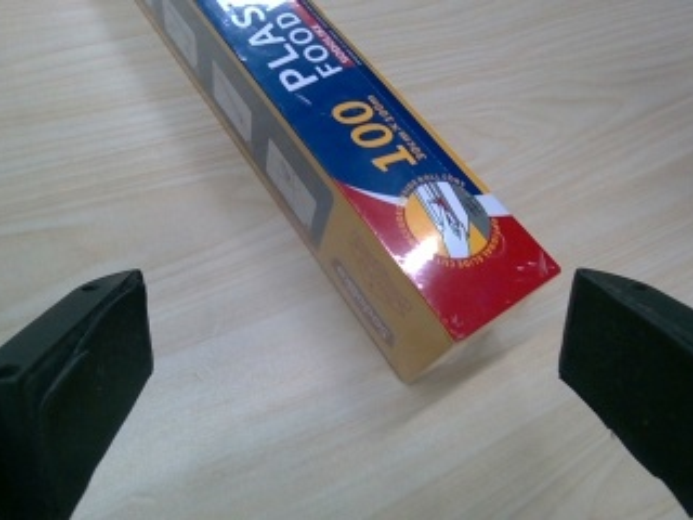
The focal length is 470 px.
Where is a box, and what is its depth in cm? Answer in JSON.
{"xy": [429, 256], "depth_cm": 15.5}
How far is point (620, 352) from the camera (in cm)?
8.0
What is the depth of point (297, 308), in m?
0.196
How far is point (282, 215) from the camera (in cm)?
21.7
